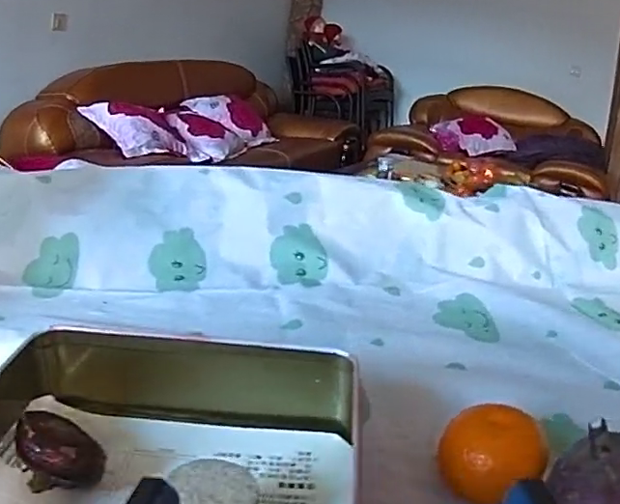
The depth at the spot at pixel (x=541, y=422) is 282 millimetres.
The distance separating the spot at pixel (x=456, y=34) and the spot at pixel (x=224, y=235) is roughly 4317 millimetres.
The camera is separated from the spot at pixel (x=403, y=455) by 254 millimetres.
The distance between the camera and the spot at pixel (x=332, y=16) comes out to 4645 millimetres.
